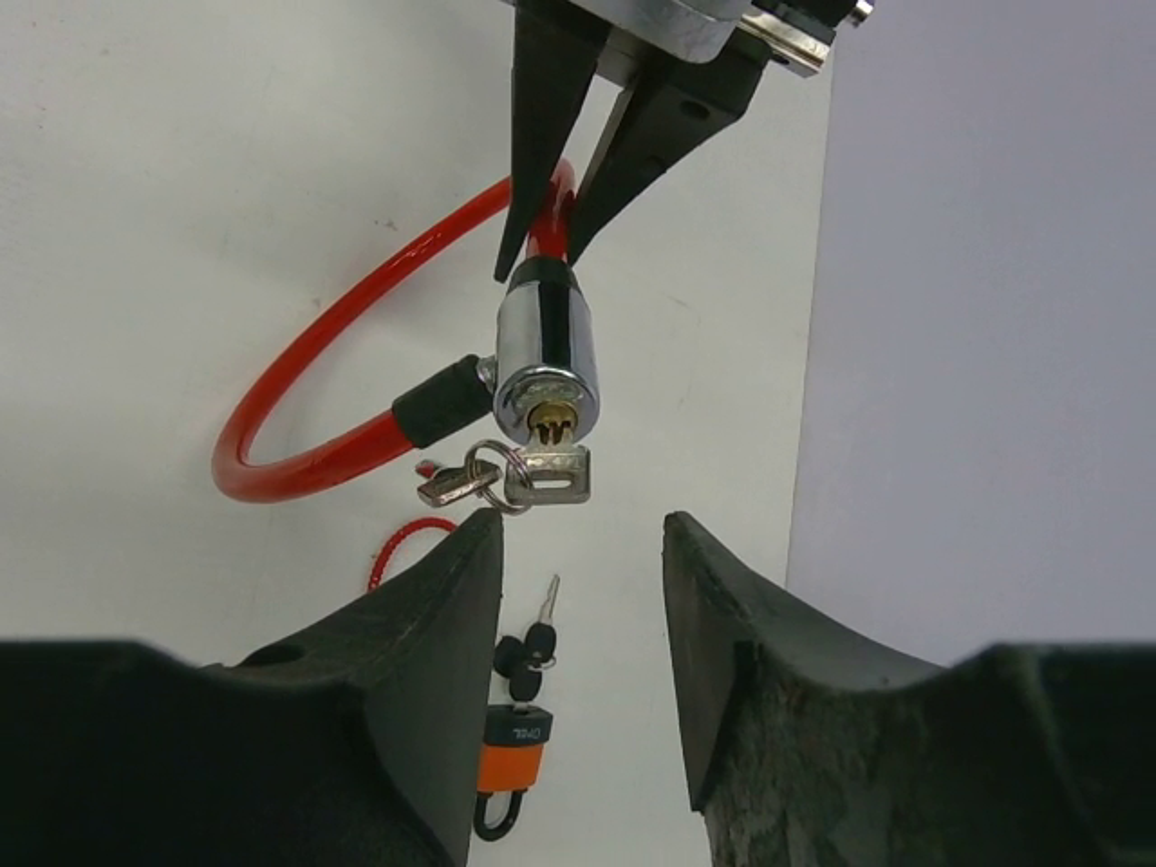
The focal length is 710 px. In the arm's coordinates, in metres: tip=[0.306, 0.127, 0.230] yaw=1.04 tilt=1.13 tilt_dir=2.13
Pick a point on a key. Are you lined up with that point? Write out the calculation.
Key: pixel (539, 640)
Going straight down, the gripper lands at: (229, 502)
Gap right in the image ≈ 0.177 m
Gap up in the image ≈ -0.086 m
Image right, in the arm's axes = (cos(yaw), sin(yaw)) = (cos(1.04), sin(1.04)) = (0.506, 0.862)
Image up, in the arm's axes = (-sin(yaw), cos(yaw)) = (-0.862, 0.506)
Move = gap right × image right + gap up × image up = 0.177 × (0.506, 0.862) + (-0.086) × (-0.862, 0.506) = (0.164, 0.109) m
New position = tip + move = (0.306, 0.127) + (0.164, 0.109) = (0.470, 0.236) m
Length of the move = √(0.164² + 0.109²) = 0.197 m
Lined up (within 0.02 m)? 0.197 ≥ 0.02, so no
